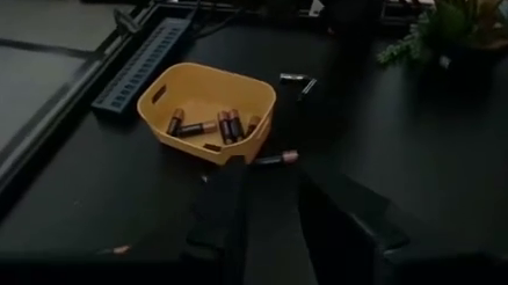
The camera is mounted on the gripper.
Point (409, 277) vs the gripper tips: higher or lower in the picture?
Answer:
lower
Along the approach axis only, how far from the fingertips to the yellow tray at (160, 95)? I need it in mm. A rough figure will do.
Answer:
365
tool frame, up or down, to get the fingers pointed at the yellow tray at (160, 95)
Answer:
down
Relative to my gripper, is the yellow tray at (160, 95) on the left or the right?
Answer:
left
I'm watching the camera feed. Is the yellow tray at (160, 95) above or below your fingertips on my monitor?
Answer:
above
